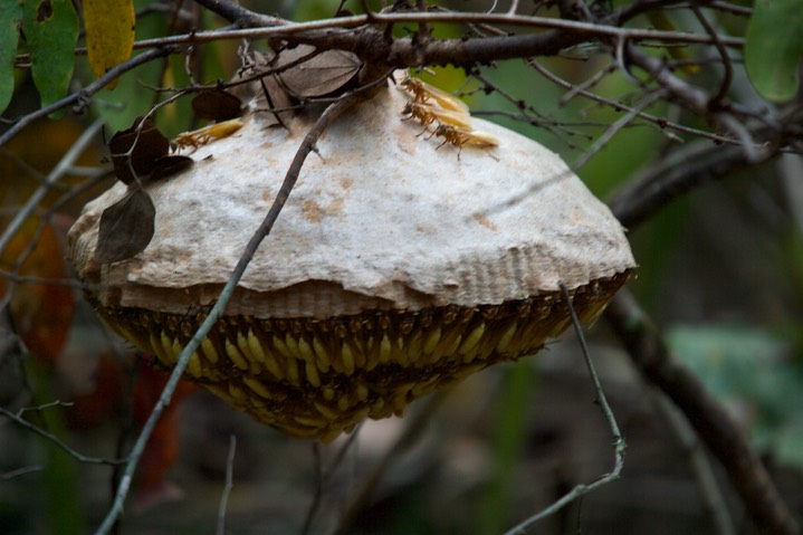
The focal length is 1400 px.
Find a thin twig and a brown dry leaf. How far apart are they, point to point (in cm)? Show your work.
Thin twig: at (630, 108), depth ≈ 36.4 cm
Brown dry leaf: at (318, 72), depth ≈ 38.6 cm
Gap in the image plane ≈ 8.3 cm
Depth gap = 38.6 - 36.4 = 2.2 cm
Distance = √(gap in the image plane² + depth gap²) = √(8.3² + 2.2²) = 8.6 cm
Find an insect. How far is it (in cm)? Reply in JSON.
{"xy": [436, 115], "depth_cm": 39.3}
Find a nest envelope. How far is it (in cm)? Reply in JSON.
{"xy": [355, 266], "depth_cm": 35.1}
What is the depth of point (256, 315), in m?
0.354
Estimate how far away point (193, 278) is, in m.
0.356
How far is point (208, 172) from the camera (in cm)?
37.9
